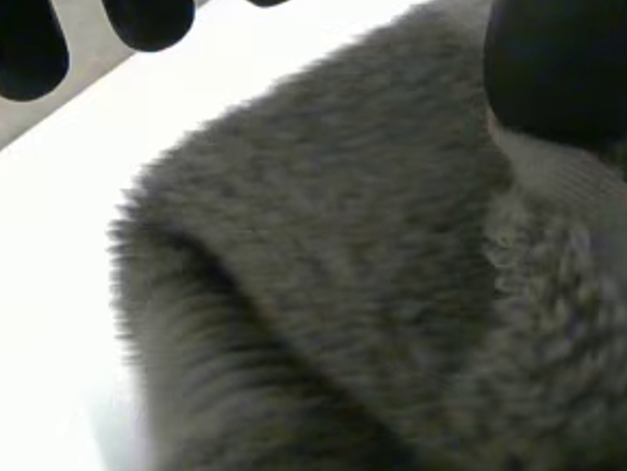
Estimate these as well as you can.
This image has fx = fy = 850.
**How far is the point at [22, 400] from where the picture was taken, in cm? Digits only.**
25.2

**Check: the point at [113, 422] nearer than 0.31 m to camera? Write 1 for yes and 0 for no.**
1

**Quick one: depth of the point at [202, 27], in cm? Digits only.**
53.5

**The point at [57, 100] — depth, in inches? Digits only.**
22.5

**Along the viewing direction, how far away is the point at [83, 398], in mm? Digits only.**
236

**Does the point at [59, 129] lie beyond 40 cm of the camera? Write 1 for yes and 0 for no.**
1

